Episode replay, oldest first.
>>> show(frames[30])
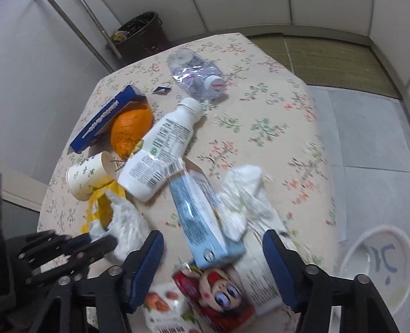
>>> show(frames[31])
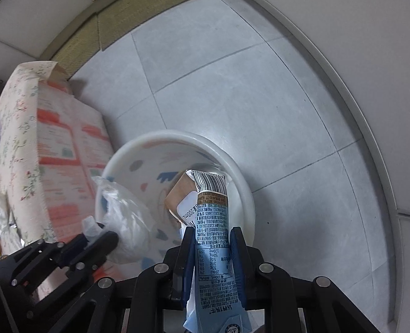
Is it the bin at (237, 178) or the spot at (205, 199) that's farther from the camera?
the bin at (237, 178)
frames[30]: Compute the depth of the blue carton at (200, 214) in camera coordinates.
166 mm
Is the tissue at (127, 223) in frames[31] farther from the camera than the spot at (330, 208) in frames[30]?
no
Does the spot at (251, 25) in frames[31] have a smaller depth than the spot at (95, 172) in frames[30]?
no
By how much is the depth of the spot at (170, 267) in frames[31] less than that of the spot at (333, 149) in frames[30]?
356 mm
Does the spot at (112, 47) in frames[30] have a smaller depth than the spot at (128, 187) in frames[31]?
no
